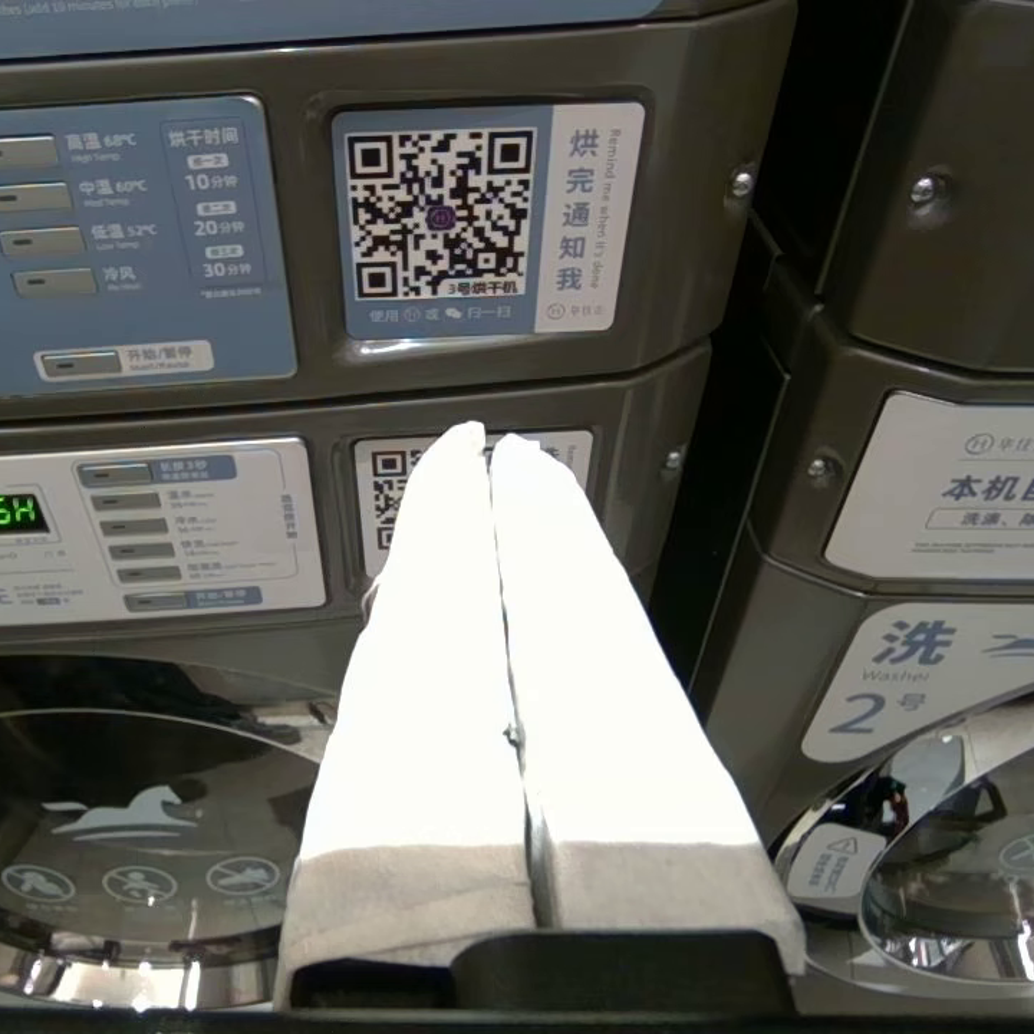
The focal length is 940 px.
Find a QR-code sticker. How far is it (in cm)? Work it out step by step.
Position in the image: (441, 181)
Edge pixels: (350, 215), (533, 211)
Apparent size = sqrt((533 - 350)^2 + (215 - 211)^2) = 183 px
True size ≈ 6.2 cm
Depth = focal length * true size / apparent size = 940 * 6.2 / 183 = 31.8 cm
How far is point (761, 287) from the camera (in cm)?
42.3
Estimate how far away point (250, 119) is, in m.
0.283
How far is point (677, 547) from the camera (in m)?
0.546
